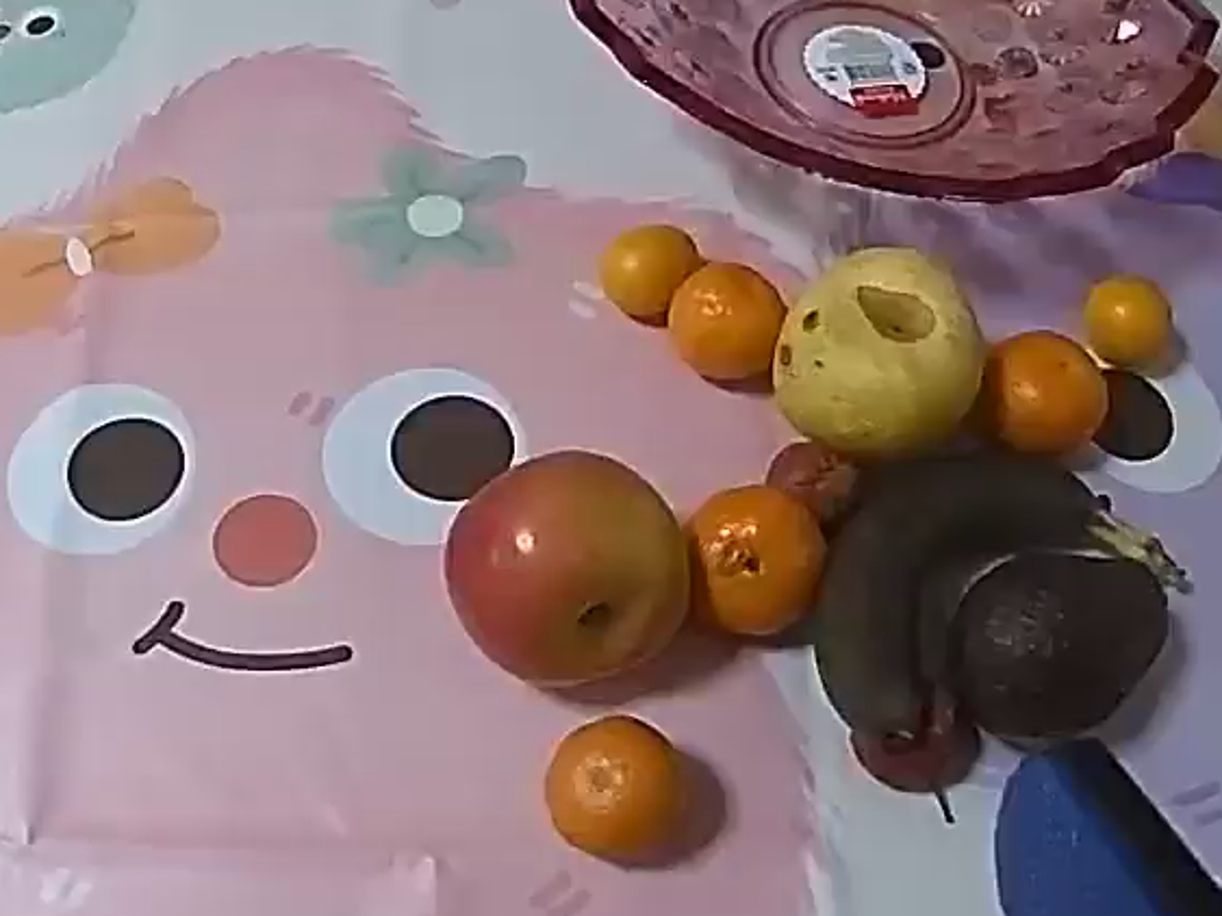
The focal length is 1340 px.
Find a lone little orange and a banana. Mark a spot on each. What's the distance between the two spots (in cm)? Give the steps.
Lone little orange: pixel (617, 791), depth ≈ 34.7 cm
Banana: pixel (932, 574), depth ≈ 37.5 cm
Difference across the image ≈ 11.2 cm
Depth difference = 37.5 - 34.7 = 2.8 cm
Total distance = √(difference across the image² + depth difference²) = √(11.2² + 2.8²) = 11.5 cm
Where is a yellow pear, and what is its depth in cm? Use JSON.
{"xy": [877, 350], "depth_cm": 39.2}
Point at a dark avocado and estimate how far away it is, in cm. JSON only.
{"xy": [1055, 643], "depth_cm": 34.4}
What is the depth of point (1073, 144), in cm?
45.2
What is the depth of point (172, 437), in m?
0.46
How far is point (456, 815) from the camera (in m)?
0.38
